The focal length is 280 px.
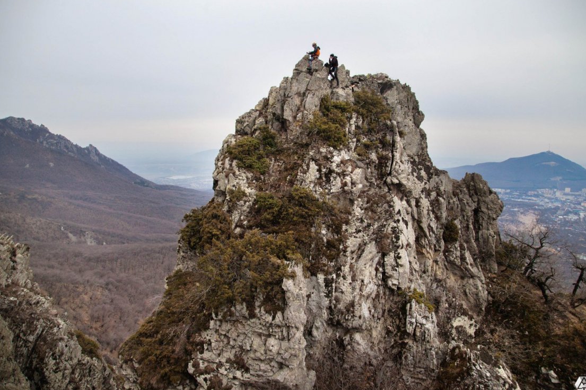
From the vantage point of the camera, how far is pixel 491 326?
57.8 ft

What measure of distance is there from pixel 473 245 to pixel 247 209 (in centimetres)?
1668

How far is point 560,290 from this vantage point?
70.0 ft

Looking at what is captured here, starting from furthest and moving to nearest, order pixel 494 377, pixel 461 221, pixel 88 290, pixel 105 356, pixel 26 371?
pixel 88 290 → pixel 105 356 → pixel 461 221 → pixel 494 377 → pixel 26 371

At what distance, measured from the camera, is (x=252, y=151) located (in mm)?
17307

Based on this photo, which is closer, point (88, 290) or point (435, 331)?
point (435, 331)

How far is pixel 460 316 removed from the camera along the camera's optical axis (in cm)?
1710

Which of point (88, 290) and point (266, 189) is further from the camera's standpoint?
point (88, 290)

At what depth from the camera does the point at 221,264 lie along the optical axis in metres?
12.6

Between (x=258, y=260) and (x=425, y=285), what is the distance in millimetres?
10796

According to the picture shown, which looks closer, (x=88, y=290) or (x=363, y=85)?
(x=363, y=85)

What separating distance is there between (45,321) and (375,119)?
69.1ft

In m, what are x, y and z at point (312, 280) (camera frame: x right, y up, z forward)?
(0.98, -4.29, 14.04)

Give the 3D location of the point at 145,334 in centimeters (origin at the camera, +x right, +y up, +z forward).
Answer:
(-684, -647, 1293)

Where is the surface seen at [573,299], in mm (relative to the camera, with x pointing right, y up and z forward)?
(19848, -7393, 19785)

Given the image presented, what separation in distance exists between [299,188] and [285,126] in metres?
5.78

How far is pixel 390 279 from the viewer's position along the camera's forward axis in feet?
48.7

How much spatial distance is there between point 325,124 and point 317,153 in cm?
191

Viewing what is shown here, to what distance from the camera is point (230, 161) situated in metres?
16.9

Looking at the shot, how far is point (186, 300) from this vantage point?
42.8 feet

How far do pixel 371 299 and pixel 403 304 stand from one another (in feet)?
6.37

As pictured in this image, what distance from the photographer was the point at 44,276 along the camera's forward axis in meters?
66.8

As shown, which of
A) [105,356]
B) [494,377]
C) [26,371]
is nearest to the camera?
[26,371]
